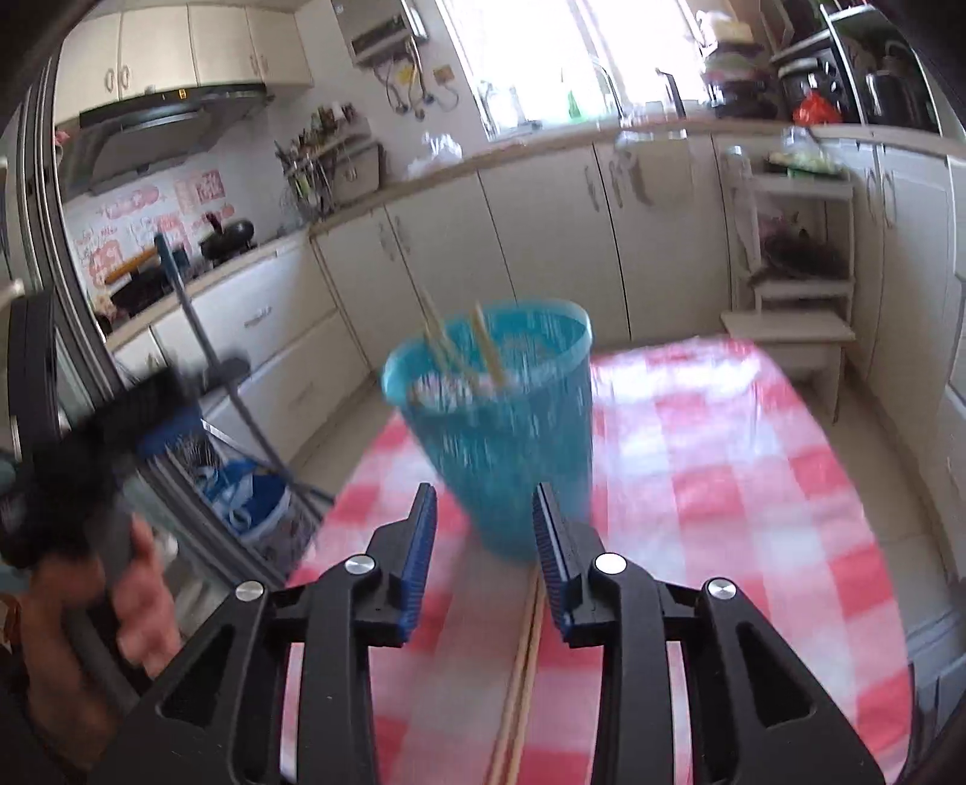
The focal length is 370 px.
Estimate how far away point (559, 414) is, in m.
0.198
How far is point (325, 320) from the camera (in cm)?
141.0
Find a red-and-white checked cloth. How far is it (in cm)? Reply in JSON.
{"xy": [716, 473], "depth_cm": 27.1}
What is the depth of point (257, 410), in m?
1.091
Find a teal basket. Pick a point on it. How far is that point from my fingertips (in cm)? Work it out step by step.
Where the fingertips would meet: pixel (488, 506), depth: about 12.9 cm
Teal basket: pixel (491, 451), depth: about 19.7 cm
Forward = object depth - fingertip depth = 19.7 - 12.9 = 6.8 cm
Right of the fingertips: about 0.2 cm
Down from the fingertips: about -1.1 cm
Straight-line distance = sqrt(forward^2 + right^2 + down^2) = sqrt(6.8^2 + 0.2^2 + (-1.1)^2) = 6.9 cm
